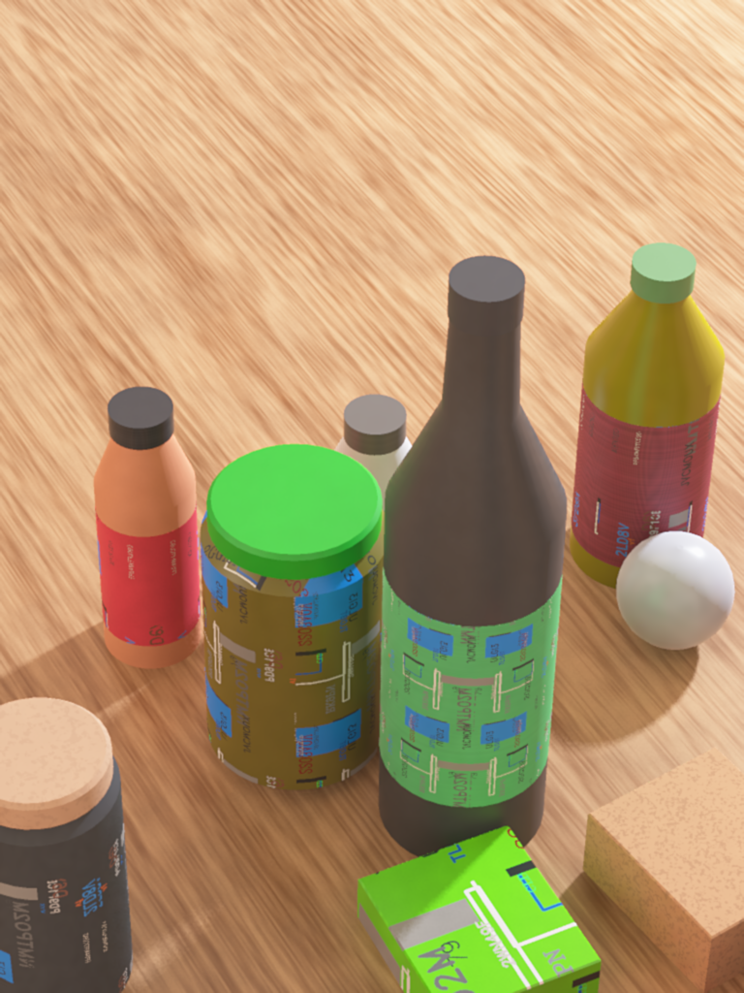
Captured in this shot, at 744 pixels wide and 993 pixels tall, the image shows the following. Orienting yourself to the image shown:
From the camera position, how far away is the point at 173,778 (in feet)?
4.248

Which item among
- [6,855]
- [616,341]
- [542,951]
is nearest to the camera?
[6,855]

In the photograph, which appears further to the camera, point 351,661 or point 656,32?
point 656,32

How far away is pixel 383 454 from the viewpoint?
1.326m

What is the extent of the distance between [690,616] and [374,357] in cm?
28.5

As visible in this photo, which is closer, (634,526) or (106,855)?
(106,855)

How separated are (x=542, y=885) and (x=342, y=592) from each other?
0.506 ft

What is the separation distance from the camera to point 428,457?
1.131m

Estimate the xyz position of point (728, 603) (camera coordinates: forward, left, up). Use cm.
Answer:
(133.8, -17.0, -5.1)

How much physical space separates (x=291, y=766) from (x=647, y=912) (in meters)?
0.176

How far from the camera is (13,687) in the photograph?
1338mm

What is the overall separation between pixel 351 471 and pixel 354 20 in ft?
2.059

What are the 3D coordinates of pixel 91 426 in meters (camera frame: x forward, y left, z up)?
(1.484, 0.149, 0.037)

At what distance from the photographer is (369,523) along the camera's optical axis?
3.963ft

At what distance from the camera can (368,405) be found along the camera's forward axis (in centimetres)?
133.2

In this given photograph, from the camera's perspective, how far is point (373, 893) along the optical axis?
3.969 ft

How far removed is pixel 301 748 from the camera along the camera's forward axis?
1264 millimetres
